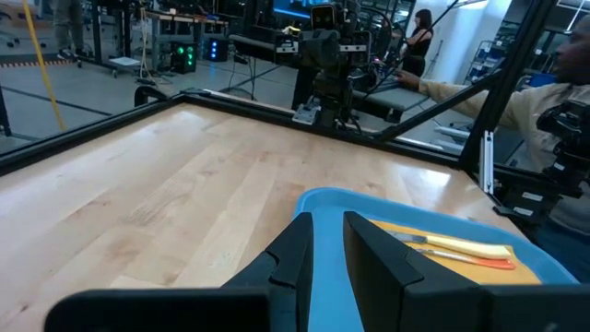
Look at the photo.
Prompt: I want to know how far the point at (267, 240) is from the camera. Report lengths in centimeters. Just the number.
Response: 35.8

Prompt: How far does the camera sit from the point at (31, 97) in centimeters? Just the number.
Response: 302.0

Prompt: Give me the range from the camera to the point at (18, 39). Report lengths in centimeters. Just the number.
Response: 444.9

Prompt: Next, the distance between the point at (104, 128) and the point at (552, 186). Report lengths in centimeters. Just the number.
Response: 102.4

Prompt: The point at (552, 186) — depth in centimeters? Just the number.
Response: 75.4

